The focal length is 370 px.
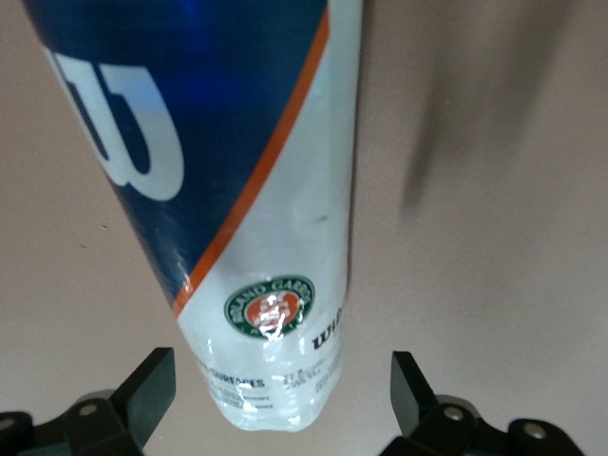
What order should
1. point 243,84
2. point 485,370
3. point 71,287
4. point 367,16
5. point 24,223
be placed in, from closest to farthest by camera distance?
point 243,84 → point 367,16 → point 24,223 → point 71,287 → point 485,370

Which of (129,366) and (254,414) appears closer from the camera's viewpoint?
(254,414)

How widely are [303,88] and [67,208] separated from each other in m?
0.163

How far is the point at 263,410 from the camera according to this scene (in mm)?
159

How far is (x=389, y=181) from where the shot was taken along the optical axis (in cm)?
16.6

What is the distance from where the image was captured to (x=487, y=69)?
0.131 metres

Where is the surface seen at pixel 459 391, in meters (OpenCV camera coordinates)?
(0.127, 0.134, 0.305)

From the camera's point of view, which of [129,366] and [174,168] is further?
[129,366]

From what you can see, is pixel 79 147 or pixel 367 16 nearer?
pixel 367 16

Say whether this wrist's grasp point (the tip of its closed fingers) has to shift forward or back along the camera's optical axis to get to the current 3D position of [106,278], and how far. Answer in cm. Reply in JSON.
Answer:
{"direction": "forward", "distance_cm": 5.4}

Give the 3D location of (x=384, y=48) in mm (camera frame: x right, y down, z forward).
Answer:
(27, -64, 128)

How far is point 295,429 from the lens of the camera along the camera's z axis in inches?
7.17

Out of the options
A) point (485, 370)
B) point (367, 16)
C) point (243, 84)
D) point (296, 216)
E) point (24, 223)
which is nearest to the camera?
point (243, 84)

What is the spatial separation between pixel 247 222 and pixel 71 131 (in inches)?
4.53

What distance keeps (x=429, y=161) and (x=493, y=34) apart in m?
0.051

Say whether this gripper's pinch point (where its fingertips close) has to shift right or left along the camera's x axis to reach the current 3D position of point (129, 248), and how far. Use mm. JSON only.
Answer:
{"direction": "left", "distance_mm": 86}

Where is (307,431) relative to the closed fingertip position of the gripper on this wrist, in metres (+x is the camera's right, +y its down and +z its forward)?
(0.011, 0.143, 0.212)

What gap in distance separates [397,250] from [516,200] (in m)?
0.060

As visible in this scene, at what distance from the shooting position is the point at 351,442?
15.54 inches

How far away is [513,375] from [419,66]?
0.260m

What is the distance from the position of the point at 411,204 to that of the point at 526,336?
0.489ft

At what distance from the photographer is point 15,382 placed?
319 mm

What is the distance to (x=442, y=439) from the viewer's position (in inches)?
3.63

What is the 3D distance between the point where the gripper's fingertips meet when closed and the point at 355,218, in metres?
0.079

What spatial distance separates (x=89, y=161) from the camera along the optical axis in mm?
163

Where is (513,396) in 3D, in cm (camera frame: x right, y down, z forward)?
(17.5, 14.0, 30.9)

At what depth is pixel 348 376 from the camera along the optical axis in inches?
11.52
